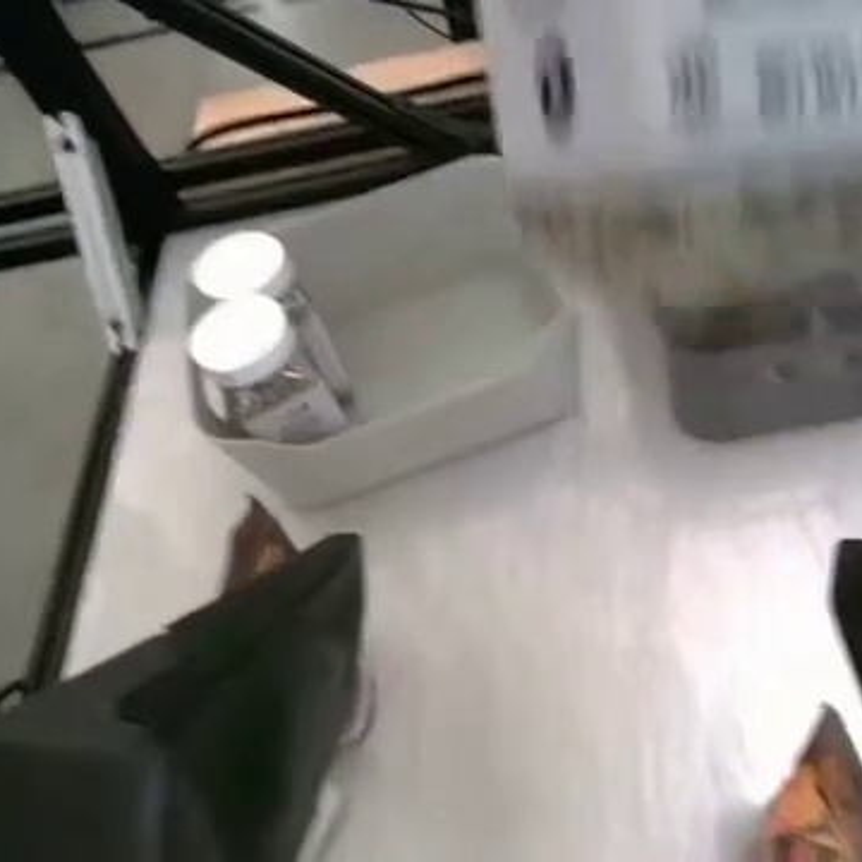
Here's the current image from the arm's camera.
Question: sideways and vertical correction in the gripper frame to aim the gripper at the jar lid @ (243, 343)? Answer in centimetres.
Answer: left 13.9, down 2.7

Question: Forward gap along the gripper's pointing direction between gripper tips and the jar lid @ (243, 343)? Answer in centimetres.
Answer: 23.8

